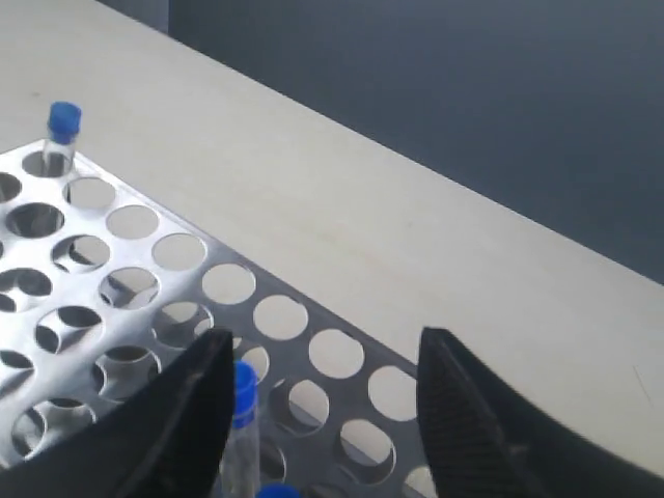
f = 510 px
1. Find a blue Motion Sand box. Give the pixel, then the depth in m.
I don't see the blue Motion Sand box anywhere in the frame.
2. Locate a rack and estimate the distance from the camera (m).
(x=204, y=266), 0.212 m
